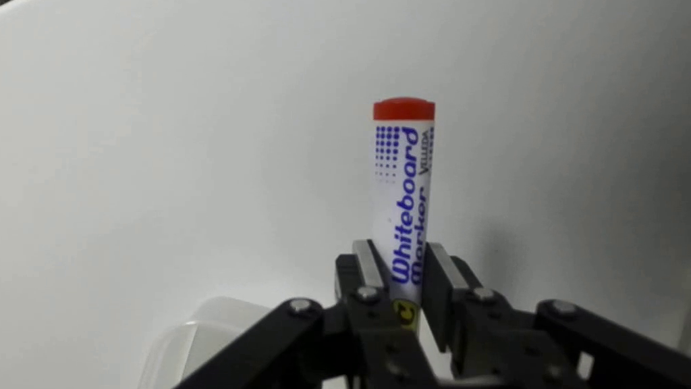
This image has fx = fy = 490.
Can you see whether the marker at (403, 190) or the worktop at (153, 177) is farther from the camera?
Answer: The worktop
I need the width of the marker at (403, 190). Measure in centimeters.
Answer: 1.8 centimeters
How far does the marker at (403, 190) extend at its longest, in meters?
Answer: 0.065 meters
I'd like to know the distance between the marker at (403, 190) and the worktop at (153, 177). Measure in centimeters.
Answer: 16.2 centimeters
